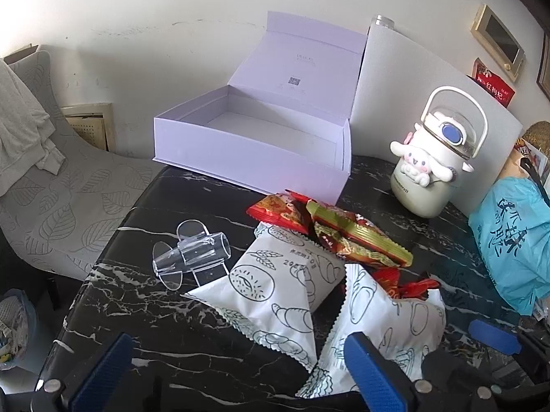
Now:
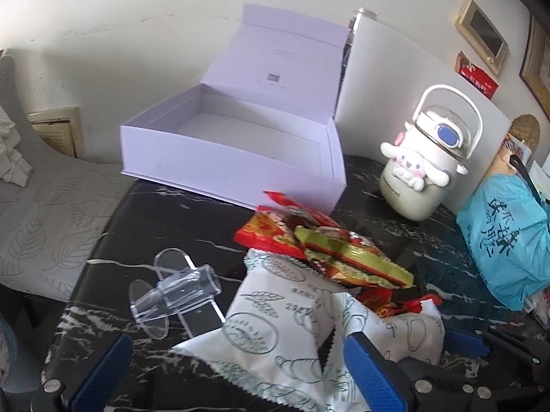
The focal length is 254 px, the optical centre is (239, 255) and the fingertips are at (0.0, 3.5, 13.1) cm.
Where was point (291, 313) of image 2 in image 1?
[288, 267]
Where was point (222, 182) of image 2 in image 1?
[243, 170]
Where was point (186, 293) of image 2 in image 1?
[201, 254]
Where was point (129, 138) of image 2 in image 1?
[161, 129]
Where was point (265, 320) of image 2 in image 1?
[265, 272]
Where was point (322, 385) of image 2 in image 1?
[315, 339]
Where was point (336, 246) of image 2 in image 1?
[342, 222]
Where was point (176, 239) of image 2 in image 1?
[197, 215]
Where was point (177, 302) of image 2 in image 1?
[192, 261]
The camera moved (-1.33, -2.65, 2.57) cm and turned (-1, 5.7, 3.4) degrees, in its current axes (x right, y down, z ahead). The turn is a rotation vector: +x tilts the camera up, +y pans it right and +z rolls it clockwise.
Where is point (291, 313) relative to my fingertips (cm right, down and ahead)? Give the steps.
Same point in image 1: (288, 267)
Lens distortion: small
Corrected for the turn = (288, 267) rotated by (1, -5.7, -3.4) degrees = (263, 260)
Disparity in y = 260 − 313 = -53 px
Pixels from centre = 260 − 255 = 5 px
Depth = (focal length × move down − pixels from centre × move ahead) ÷ disparity = (254 × (-2.65) − 5 × 2.57) ÷ (-53) = (-673.1 − 12.85) ÷ (-53) = -685.95 ÷ (-53) = 12.9 cm
Right of the camera ≈ 2.8 cm
Down from the camera ≈ 3.0 cm
Offset = (right, down, depth) − fingertips = (2.8, 3.0, 12.9) − (0.0, 3.5, 13.1) = (2.8, -0.5, -0.2) cm
Between the fingers? maybe
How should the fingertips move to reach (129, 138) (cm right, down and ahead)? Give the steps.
Same point in image 1: (161, 129)
Lens distortion: too large to triangulate
Depth ≈ 21.3 cm
Right of the camera ≈ -10.8 cm
Down from the camera ≈ -11.5 cm
Offset = (right, down, depth) − fingertips = (-10.8, -11.5, 21.3) − (0.0, 3.5, 13.1) = (-10.8, -15.0, 8.2) cm
Between the fingers? no
